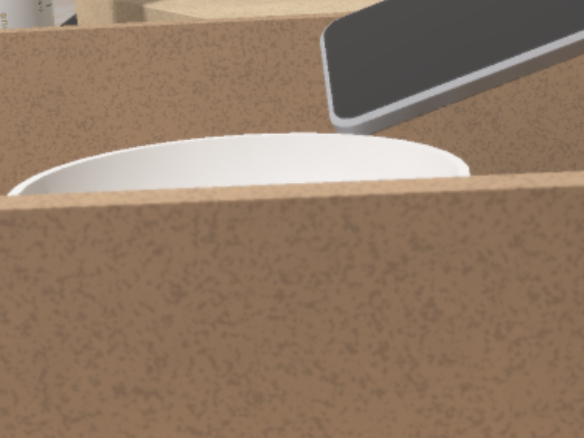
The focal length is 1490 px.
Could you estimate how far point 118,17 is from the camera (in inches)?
29.72

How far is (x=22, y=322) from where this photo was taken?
316 mm

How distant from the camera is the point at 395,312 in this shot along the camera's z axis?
0.309 meters

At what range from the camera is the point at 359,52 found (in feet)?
1.665

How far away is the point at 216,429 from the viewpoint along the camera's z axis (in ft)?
1.047

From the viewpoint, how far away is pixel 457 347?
0.310 meters

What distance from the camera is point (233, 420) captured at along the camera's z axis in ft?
1.044

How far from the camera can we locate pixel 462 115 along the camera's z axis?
58.8 cm

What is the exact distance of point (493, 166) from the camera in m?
0.593
